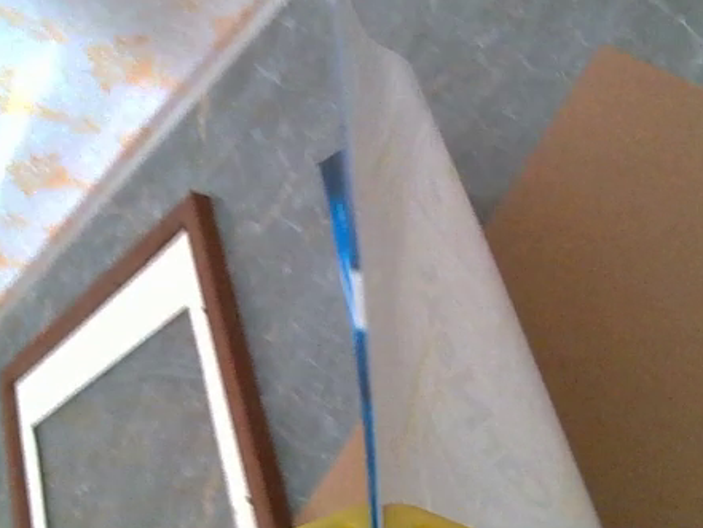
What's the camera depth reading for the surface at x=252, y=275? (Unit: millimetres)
416 mm
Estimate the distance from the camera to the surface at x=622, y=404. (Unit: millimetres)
251 mm
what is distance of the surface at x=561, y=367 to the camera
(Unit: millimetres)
270 mm
